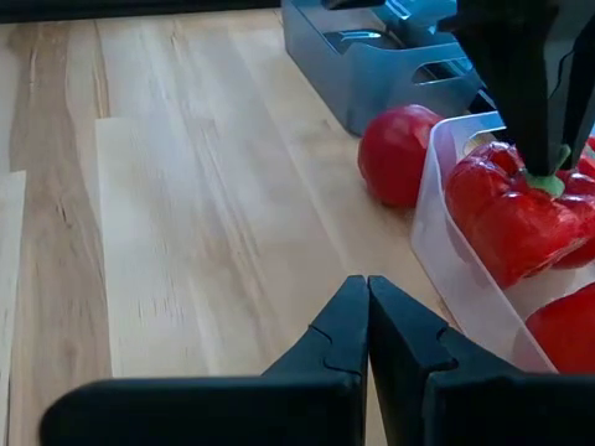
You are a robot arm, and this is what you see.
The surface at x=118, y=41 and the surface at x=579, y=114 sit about forty-one centimetres from each other.
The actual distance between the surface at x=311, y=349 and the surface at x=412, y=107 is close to twenty-three centimetres.
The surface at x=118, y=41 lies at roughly forty-one centimetres from the camera.
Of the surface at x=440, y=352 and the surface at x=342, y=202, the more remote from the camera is the surface at x=342, y=202.
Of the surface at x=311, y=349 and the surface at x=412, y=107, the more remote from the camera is the surface at x=412, y=107.
